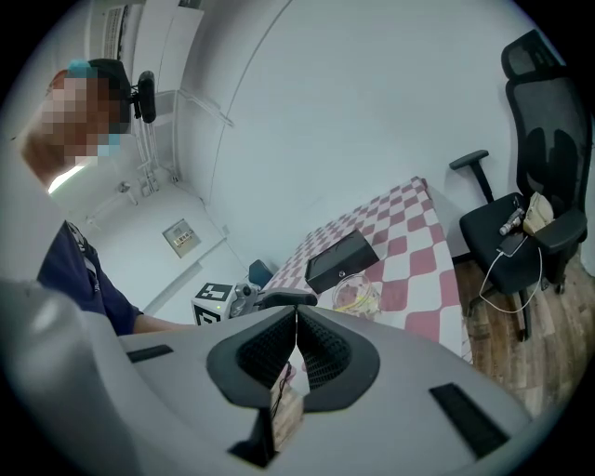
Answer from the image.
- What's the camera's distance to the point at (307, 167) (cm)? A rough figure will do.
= 97
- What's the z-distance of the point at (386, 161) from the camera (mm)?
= 673
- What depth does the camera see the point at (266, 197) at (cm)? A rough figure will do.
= 137
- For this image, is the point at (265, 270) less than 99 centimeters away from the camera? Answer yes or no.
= No
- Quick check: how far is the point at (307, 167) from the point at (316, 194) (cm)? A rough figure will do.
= 22
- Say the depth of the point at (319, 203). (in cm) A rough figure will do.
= 110
